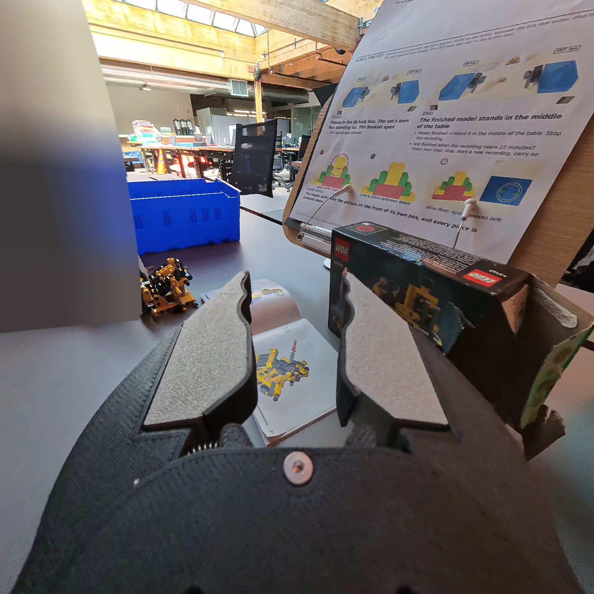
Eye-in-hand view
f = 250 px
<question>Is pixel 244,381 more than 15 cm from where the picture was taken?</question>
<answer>No</answer>
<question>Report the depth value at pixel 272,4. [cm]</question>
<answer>Roughly 422.9 cm</answer>
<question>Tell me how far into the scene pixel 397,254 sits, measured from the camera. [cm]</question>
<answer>Roughly 18.2 cm</answer>
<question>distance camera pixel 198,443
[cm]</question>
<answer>Roughly 6.3 cm</answer>
